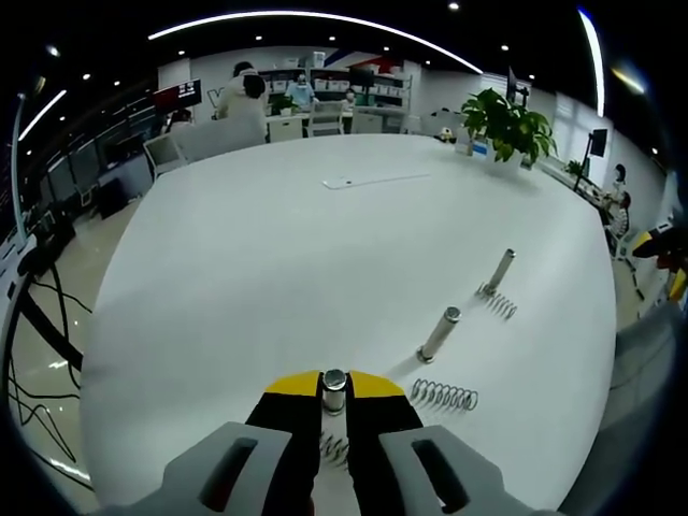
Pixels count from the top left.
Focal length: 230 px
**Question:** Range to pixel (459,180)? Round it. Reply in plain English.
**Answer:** That's 51 centimetres.

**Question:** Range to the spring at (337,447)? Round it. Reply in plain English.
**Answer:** That's 12 centimetres.

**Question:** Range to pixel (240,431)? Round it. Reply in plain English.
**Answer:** That's 5 centimetres.

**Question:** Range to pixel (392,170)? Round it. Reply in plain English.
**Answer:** That's 52 centimetres.

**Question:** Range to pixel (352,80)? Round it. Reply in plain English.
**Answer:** That's 295 centimetres.

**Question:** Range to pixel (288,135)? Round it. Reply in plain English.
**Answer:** That's 238 centimetres.

